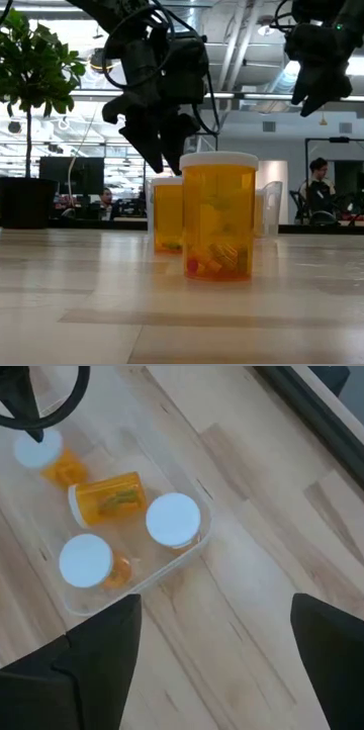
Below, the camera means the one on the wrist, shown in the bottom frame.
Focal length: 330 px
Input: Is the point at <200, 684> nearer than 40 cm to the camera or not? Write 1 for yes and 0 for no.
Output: 1
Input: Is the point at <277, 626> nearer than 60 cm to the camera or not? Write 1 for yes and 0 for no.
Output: 1
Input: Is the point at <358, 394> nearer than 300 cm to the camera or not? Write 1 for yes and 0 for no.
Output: 1
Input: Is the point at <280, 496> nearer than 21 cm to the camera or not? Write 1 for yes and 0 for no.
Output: 0
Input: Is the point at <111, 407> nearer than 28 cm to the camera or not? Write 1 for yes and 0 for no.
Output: 0
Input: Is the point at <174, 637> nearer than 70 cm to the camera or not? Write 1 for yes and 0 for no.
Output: 1
